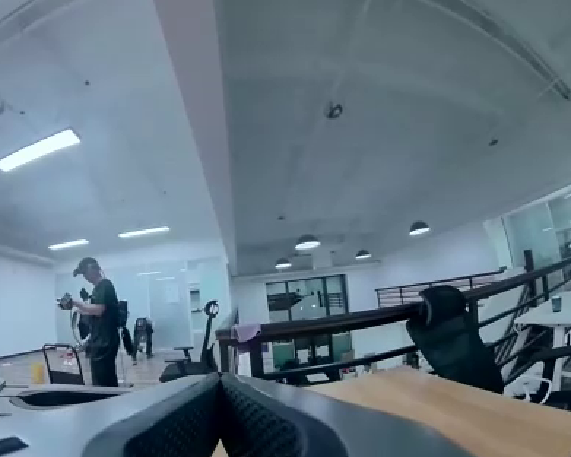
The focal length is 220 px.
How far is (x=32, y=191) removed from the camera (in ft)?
7.928

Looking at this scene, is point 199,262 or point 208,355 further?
point 199,262

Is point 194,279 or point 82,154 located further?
point 194,279

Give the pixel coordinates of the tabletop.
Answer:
(470, 419)

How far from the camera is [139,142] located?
2.695 metres

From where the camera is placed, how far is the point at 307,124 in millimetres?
3135

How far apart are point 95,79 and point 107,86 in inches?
6.27

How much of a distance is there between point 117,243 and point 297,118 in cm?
512.0

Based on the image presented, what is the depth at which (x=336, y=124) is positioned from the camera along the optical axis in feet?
10.574

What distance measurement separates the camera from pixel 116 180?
10.405 ft

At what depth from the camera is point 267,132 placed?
10.220 feet

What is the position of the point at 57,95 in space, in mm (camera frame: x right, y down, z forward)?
(-2369, -1694, 1512)

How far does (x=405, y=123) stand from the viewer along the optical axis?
331.0 centimetres

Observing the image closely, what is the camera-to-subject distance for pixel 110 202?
3.614 metres

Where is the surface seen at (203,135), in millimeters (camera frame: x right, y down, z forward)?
(-480, -602, 1292)

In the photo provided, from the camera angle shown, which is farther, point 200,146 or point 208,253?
point 208,253

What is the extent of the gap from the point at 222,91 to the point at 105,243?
18.591ft

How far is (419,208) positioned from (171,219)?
20.135 feet
